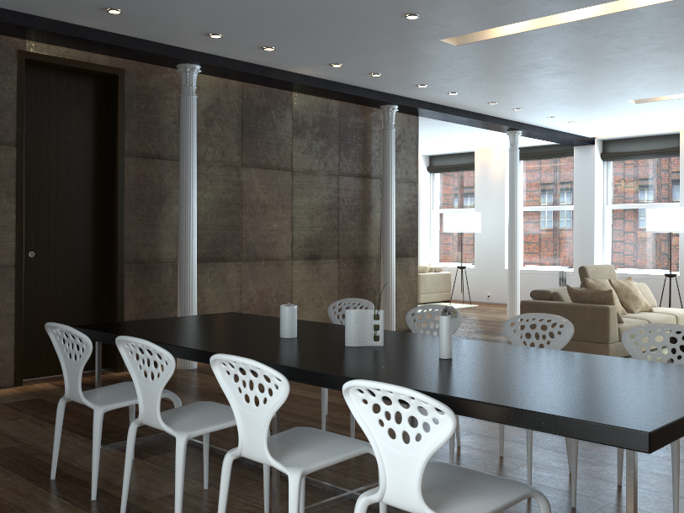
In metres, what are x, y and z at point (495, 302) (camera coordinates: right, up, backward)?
(2.96, -0.88, -14.34)

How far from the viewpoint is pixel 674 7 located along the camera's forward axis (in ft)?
18.1

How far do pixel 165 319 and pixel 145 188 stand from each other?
2.68 metres

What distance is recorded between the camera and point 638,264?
1272 centimetres

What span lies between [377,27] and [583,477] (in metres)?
3.87

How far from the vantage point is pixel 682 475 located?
157 inches

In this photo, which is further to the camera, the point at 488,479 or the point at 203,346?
the point at 203,346

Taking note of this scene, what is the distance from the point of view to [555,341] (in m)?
4.07

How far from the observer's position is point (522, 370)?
9.77ft

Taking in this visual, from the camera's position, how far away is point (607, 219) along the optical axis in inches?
515

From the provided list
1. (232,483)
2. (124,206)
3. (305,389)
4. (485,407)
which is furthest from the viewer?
(124,206)

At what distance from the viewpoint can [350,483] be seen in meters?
3.84

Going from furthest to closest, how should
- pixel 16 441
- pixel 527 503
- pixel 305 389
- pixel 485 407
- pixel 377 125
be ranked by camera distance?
pixel 377 125
pixel 305 389
pixel 16 441
pixel 527 503
pixel 485 407

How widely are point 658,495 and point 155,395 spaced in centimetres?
246

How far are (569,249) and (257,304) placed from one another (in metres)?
7.53

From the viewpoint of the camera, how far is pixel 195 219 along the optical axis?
7.14 metres

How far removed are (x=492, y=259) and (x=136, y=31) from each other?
9.52 metres

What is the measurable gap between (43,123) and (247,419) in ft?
15.8

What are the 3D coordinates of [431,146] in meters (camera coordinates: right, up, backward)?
(1.70, 2.10, -14.16)

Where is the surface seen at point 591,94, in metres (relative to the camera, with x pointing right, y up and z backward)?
(3.00, 1.95, -8.92)

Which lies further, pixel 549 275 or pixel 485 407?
pixel 549 275

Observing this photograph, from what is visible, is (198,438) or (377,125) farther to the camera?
(377,125)

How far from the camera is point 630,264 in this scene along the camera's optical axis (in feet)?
42.1
